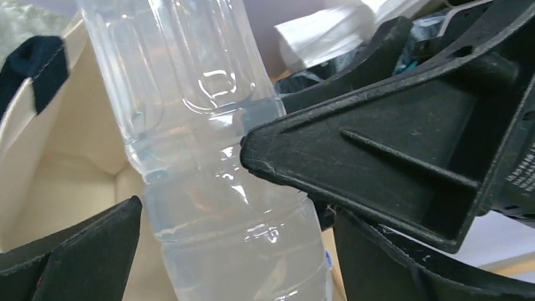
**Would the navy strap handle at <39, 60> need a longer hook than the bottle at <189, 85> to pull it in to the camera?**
yes

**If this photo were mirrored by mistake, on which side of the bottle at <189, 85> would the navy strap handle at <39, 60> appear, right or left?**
right

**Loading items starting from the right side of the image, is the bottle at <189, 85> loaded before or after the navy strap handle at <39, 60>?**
before

